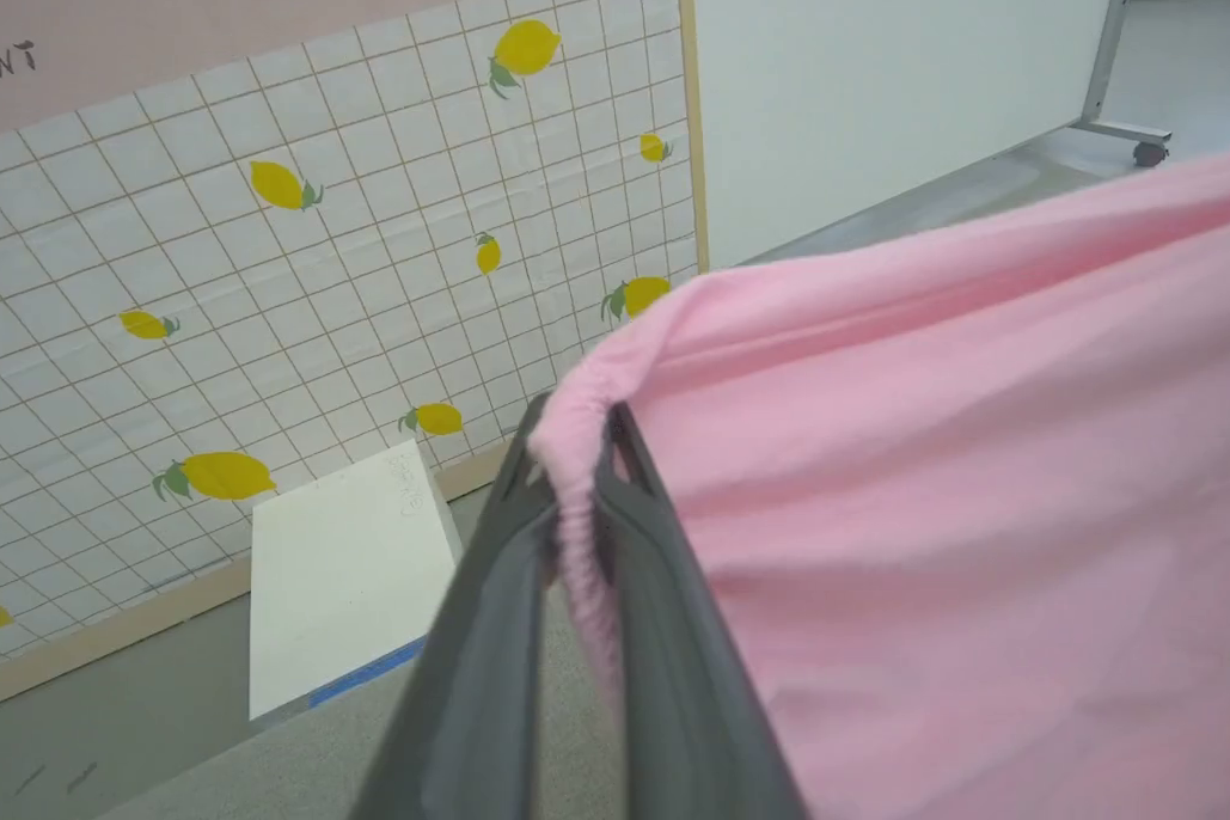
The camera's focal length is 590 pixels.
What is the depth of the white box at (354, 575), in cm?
62.7
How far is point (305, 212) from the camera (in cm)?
59.3
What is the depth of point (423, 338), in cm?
71.9
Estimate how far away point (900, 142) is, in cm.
109.8
